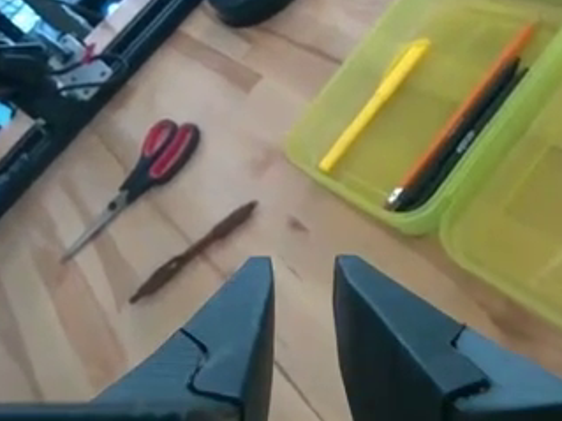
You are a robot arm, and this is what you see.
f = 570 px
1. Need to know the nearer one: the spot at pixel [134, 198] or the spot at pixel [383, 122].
The spot at pixel [383, 122]
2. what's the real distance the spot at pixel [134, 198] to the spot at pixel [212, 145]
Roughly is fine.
10 cm
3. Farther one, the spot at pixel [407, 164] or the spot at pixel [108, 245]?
The spot at pixel [108, 245]
